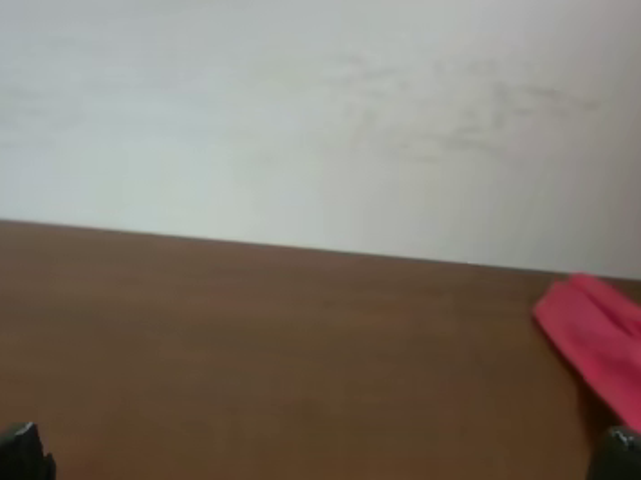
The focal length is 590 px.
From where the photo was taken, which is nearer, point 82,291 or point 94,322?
point 94,322

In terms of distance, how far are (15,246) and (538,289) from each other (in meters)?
0.541

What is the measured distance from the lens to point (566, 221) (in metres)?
0.615

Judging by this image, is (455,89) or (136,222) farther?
(136,222)

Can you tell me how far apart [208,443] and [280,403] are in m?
0.061

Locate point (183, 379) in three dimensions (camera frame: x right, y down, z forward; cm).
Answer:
(-10.1, 10.3, 43.1)

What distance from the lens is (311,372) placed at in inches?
17.65

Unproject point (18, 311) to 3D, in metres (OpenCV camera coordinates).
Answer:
(-0.257, 0.061, 0.495)

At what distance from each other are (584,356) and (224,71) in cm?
41.3

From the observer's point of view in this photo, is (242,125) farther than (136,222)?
No

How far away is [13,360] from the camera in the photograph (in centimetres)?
43.7

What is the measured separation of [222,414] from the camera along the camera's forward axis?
40.1 cm

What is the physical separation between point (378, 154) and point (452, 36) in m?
0.132

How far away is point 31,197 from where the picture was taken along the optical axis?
0.647 meters

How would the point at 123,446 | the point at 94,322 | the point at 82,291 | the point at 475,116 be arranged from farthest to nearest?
the point at 475,116, the point at 82,291, the point at 94,322, the point at 123,446

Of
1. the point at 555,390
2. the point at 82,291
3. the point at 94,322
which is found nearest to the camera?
the point at 555,390

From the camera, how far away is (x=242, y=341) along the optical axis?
0.479 meters

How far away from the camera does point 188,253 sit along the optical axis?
61.5cm

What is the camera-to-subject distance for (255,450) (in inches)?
14.71

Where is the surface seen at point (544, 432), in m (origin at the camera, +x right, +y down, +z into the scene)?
(0.155, 0.134, 0.406)

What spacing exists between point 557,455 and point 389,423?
112mm

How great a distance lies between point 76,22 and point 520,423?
53.0 centimetres

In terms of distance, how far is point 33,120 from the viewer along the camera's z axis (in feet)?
1.997
